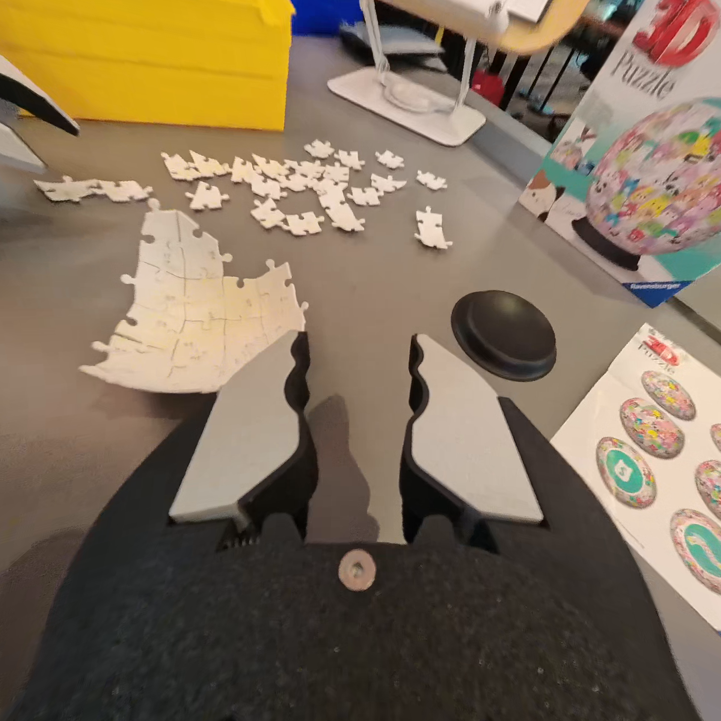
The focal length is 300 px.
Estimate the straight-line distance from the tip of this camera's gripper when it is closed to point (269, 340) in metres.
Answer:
0.08

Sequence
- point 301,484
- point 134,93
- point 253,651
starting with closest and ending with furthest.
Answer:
point 253,651
point 301,484
point 134,93

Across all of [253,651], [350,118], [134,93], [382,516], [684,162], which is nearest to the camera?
[253,651]

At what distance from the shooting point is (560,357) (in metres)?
0.25

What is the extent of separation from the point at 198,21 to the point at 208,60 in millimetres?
26

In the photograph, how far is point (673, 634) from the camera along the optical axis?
15.9 cm

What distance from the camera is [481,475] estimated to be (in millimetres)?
69

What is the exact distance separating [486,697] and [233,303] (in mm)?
215

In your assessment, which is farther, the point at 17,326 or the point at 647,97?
the point at 647,97

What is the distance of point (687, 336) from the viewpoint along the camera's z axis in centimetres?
29.6

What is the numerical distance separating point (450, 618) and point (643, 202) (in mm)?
395

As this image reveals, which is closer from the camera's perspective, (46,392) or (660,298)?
(46,392)

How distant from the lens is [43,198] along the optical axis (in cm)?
23.9

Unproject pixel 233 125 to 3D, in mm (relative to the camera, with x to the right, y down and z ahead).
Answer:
(-144, -266, 343)

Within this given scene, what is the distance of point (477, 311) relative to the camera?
0.799 ft

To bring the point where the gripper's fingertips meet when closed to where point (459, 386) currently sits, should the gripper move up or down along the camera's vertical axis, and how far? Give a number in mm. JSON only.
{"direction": "down", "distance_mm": 19}

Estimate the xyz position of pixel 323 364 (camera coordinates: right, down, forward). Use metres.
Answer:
(-0.025, 0.003, 0.208)

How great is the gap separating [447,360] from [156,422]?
161 mm

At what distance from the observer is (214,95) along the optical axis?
314 mm

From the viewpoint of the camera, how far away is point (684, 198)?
26.2 centimetres

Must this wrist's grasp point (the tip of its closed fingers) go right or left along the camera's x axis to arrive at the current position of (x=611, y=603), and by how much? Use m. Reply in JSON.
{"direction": "right", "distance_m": 0.041}

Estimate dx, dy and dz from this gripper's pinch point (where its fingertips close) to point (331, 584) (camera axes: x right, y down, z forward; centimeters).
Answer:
(-0.4, 4.6, -9.5)

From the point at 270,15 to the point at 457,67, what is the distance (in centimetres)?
110.1

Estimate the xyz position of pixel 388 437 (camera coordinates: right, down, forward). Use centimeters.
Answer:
(1.8, 4.8, 18.9)

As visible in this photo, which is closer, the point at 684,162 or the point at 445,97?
the point at 684,162

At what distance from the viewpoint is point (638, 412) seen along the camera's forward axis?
231mm

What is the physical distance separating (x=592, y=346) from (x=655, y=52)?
0.24m
